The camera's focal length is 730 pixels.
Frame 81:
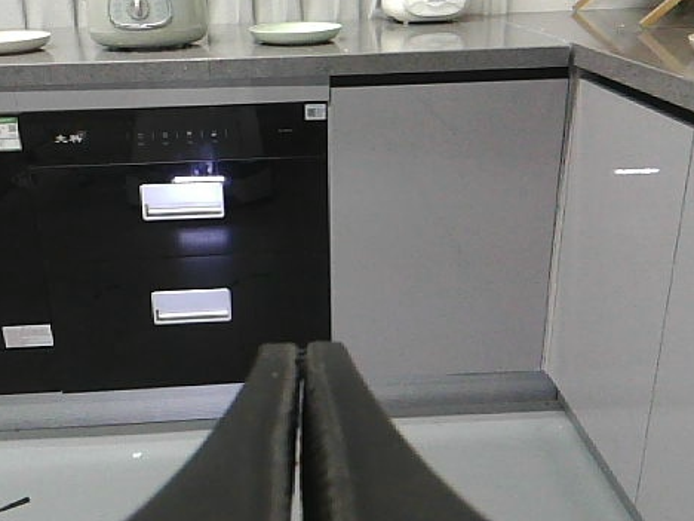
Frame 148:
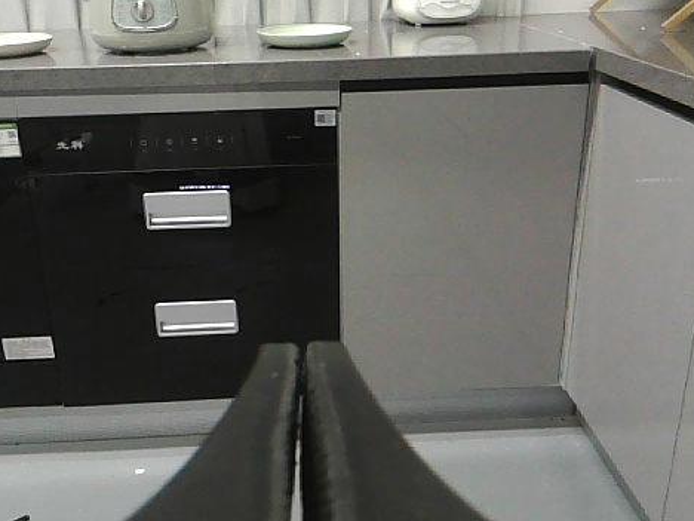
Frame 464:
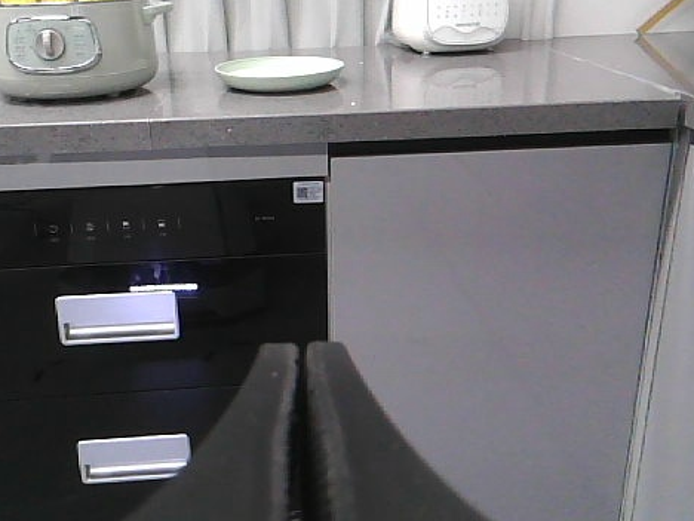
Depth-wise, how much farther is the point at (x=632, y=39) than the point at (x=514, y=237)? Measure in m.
0.44 meters.
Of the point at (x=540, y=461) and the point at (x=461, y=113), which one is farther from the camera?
The point at (x=540, y=461).
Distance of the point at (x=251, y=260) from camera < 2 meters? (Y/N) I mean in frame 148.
Y.
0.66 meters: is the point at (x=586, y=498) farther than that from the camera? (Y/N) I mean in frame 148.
Y.
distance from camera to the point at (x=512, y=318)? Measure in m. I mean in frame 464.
1.07 meters.
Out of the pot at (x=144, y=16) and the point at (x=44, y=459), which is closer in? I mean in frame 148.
The pot at (x=144, y=16).
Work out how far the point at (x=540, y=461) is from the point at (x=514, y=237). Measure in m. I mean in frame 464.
0.39 meters.
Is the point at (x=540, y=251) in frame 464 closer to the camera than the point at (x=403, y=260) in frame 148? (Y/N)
Y.
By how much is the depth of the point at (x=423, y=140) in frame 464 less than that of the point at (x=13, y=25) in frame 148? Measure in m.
0.86 meters.
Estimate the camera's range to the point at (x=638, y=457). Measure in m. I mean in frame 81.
1.25 meters.
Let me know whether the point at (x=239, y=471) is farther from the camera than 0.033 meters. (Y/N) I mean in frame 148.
Y.
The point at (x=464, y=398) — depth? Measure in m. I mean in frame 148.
1.64 meters.
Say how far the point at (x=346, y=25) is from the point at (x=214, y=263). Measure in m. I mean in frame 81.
0.70 meters.
